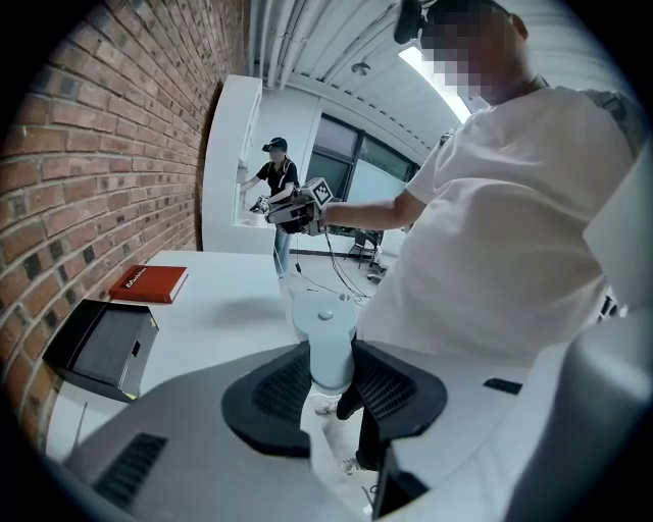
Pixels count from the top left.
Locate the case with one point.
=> (328, 335)
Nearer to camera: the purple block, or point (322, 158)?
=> Purple block not found
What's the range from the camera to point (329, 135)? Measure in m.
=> Approx. 2.28 m
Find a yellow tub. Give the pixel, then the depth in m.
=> No yellow tub in view
